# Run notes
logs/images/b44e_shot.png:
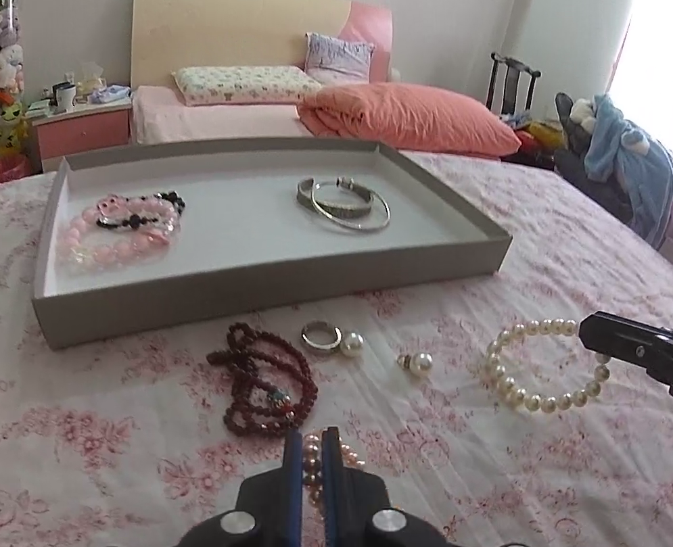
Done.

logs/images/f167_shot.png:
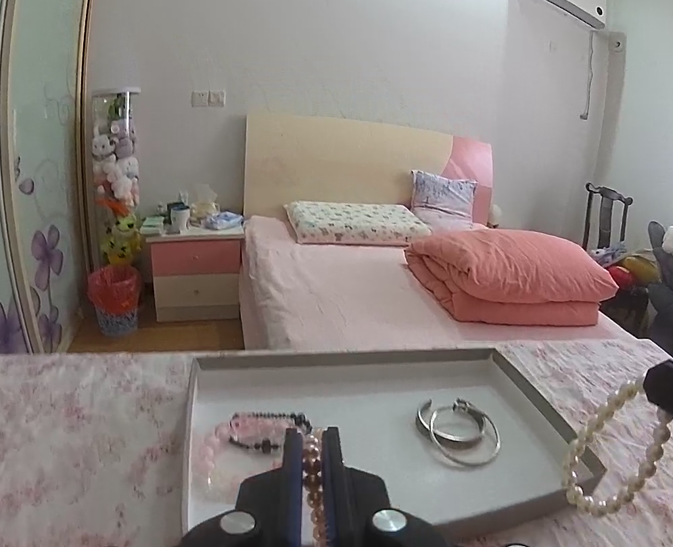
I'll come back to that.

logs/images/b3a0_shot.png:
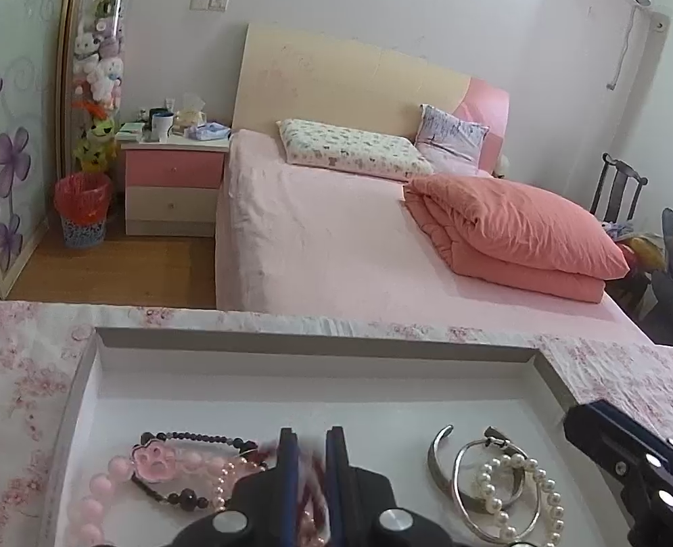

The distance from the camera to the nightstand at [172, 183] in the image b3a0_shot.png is 168.6 centimetres.
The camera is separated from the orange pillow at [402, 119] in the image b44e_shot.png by 125.4 centimetres.
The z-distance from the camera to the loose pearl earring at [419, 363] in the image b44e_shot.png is 21.5 centimetres.
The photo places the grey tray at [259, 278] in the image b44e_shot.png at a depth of 21.7 centimetres.
